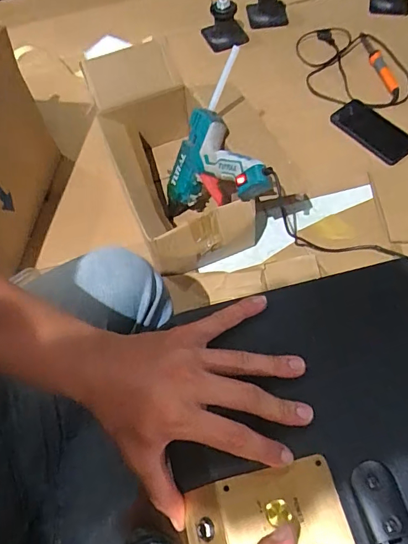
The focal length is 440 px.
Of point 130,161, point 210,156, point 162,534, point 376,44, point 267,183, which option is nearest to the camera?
point 162,534

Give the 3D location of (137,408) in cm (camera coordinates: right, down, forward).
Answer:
(-4.7, 9.7, 31.0)

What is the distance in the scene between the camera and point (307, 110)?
0.966m

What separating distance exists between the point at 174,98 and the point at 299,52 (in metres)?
0.401

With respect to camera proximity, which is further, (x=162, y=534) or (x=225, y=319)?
(x=162, y=534)

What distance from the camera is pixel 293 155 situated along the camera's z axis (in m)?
0.936

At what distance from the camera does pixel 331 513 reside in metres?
0.298

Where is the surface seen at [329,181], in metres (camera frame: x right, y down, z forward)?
(0.245, -0.178, 0.861)

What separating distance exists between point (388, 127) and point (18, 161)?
2.374 ft

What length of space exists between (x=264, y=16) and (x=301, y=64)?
19.3 cm

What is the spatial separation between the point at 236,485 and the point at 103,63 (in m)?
0.762

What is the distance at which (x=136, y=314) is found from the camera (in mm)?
476

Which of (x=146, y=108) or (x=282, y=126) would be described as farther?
(x=282, y=126)

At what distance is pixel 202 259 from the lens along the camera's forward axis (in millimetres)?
760

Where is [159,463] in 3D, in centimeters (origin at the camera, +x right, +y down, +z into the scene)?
(-3.3, 14.1, 31.8)

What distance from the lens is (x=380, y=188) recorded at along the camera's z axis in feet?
2.705

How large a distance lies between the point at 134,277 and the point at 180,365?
18.6cm

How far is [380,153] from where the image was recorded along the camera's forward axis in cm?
88.5

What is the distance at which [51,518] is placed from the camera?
451 millimetres

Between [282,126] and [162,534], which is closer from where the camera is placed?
[162,534]

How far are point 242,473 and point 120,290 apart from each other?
0.770ft

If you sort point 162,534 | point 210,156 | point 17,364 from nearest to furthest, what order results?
1. point 17,364
2. point 162,534
3. point 210,156

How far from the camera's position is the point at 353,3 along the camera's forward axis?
112.7cm
